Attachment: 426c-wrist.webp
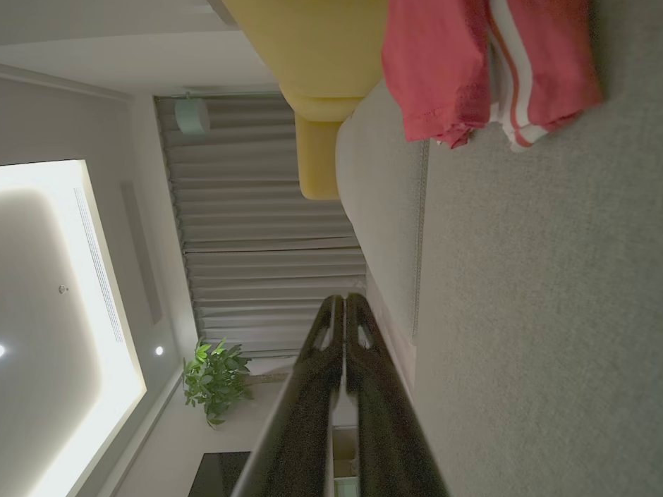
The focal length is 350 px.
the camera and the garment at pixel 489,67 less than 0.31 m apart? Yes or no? yes
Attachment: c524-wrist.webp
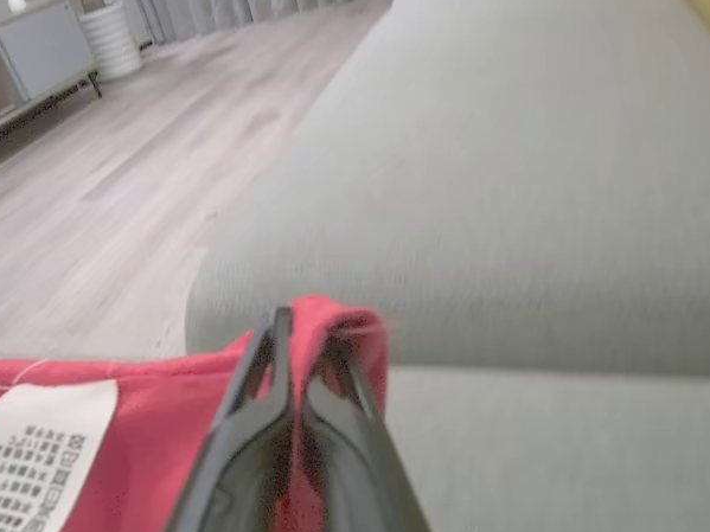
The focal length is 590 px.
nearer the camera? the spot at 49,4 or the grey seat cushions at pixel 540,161 the grey seat cushions at pixel 540,161
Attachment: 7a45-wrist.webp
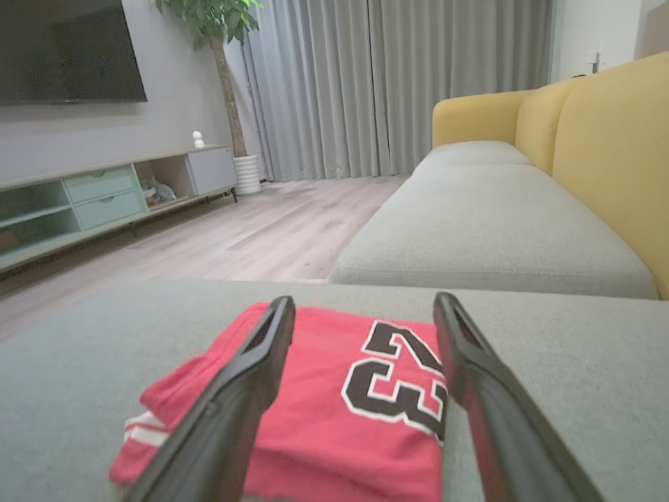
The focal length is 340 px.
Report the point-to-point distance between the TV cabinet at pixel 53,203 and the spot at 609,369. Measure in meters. approximately 2.43 m
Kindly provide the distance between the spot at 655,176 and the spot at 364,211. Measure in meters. approximately 1.88 m
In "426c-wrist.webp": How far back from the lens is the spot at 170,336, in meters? approximately 4.02 m
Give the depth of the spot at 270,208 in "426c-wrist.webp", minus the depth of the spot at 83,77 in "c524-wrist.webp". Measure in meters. 1.02 m
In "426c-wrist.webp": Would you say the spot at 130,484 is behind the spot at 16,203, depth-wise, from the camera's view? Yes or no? yes
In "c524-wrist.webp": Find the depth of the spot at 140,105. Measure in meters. approximately 2.57 m
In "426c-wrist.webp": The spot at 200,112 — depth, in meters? approximately 3.06 m
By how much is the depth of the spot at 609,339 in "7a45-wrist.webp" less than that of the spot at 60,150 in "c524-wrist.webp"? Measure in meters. 2.00 m
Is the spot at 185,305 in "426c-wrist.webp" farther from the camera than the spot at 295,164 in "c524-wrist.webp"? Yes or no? yes
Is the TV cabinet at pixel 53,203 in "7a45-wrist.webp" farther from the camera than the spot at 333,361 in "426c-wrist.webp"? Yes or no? yes
